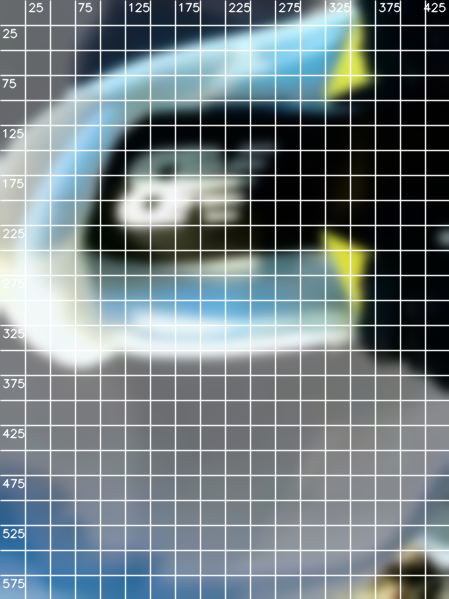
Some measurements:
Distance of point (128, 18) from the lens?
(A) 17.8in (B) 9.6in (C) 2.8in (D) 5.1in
(D)
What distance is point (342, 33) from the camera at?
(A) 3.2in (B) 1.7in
(A)
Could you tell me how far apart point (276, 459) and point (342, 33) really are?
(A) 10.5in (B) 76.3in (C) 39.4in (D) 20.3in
(A)
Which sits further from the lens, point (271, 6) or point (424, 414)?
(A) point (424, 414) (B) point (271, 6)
(A)
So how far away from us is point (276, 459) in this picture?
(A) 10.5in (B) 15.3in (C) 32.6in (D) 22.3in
(A)
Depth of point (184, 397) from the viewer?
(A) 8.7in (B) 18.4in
(A)
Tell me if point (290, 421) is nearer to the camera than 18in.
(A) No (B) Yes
(B)
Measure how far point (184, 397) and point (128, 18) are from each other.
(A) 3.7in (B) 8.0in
(B)
